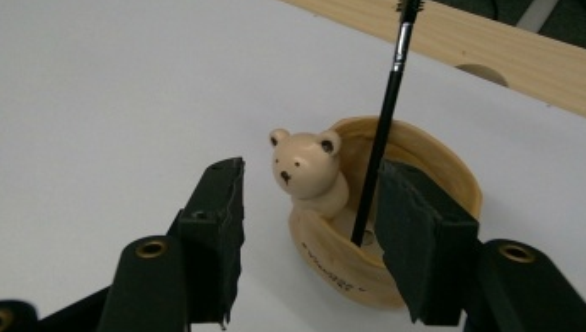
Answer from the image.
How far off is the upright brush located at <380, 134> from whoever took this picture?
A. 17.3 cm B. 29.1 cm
A
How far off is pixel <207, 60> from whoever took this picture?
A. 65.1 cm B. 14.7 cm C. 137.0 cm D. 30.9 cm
D
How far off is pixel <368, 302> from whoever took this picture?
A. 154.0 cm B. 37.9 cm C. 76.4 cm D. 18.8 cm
D
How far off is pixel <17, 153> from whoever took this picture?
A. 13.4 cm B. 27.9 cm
B
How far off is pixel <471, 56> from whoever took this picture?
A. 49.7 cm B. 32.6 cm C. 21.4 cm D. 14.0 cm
B
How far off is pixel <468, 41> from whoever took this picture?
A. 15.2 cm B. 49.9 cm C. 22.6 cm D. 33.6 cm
D
